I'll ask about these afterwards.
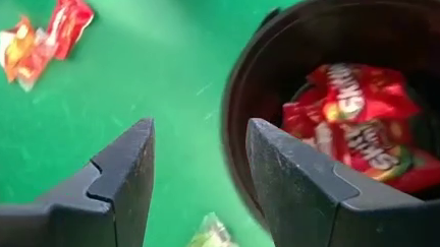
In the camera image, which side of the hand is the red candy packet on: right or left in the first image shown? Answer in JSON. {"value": "right"}
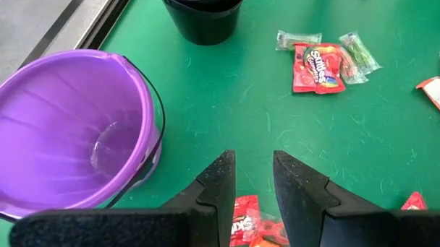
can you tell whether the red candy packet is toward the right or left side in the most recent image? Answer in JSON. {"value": "right"}
